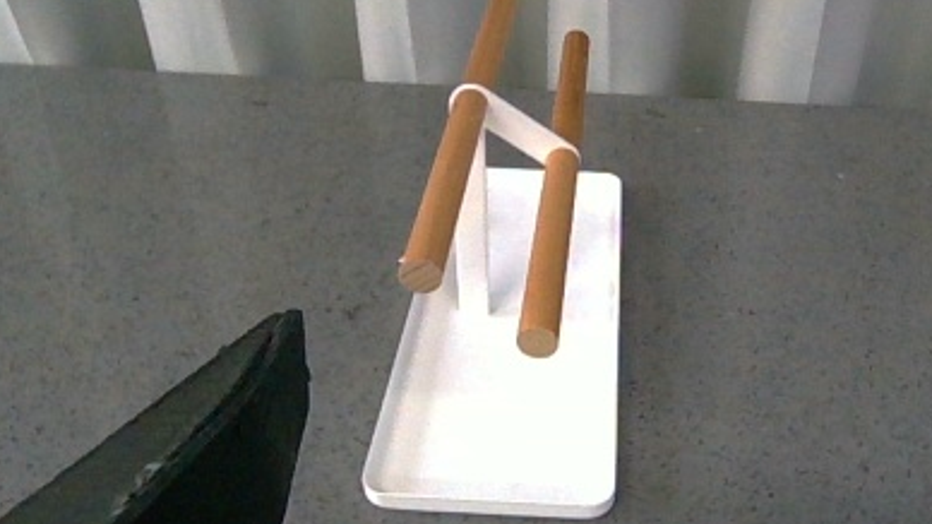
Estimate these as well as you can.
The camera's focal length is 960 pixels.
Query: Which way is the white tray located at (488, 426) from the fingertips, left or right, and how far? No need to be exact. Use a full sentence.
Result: To line the gripper up with the white tray located at (488, 426), it needs to move 6cm left.
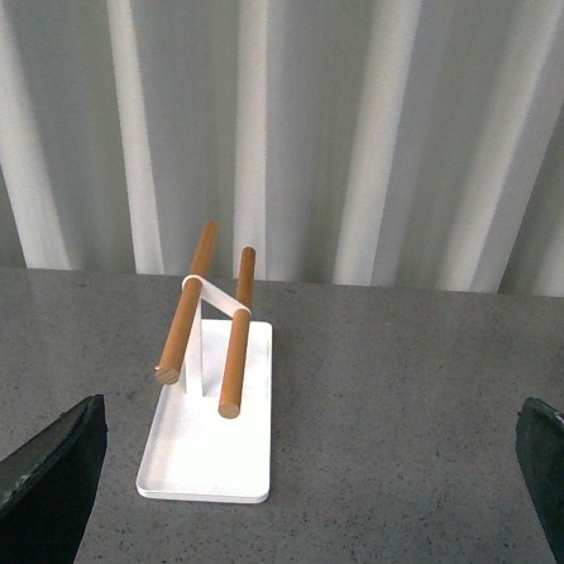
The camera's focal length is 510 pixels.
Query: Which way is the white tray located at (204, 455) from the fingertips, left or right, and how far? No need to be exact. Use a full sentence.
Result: To line the gripper up with the white tray located at (204, 455), it needs to move 6cm left.
